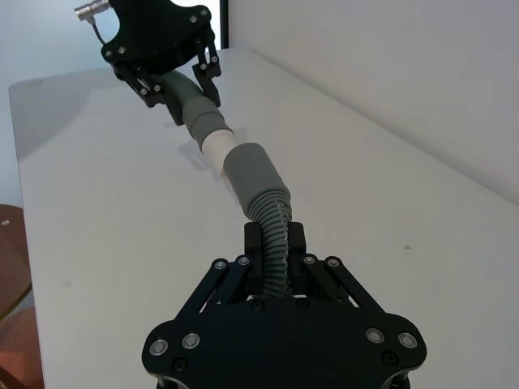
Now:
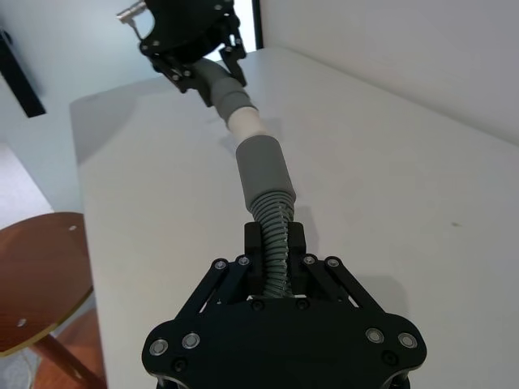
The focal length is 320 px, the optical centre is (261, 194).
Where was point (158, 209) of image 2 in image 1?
[110, 214]
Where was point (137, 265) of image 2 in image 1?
[84, 276]
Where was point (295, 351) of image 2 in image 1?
on the gripper
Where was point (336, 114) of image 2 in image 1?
[299, 126]
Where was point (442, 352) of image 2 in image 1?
hidden
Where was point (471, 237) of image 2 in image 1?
[419, 259]
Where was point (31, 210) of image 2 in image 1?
out of view
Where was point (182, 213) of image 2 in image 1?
[137, 220]
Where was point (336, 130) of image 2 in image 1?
[299, 142]
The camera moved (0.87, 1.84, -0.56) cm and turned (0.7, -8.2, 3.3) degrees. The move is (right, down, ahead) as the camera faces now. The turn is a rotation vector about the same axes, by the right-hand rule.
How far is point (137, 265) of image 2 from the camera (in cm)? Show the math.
Same point in image 1: (84, 276)
Lens distortion: small
Without the rotation = (84, 276) rotated by (-0.7, 8.2, -3.3) degrees = (144, 283)
Parallax in y = 283 - 265 = 18 px
Pixels from centre = 283 - 194 = 89 px
Depth = (focal length * move down - pixels from centre * move ahead) / parallax = (320 * 1.84 - 89 * (-0.56)) / 18 = (588.8 - (-49.84)) / 18 = 638.64 / 18 = 35.5 cm
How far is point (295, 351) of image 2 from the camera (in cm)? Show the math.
Same point in image 1: it moves with the camera, so can't triangulate
Estimated depth: about 10.7 cm
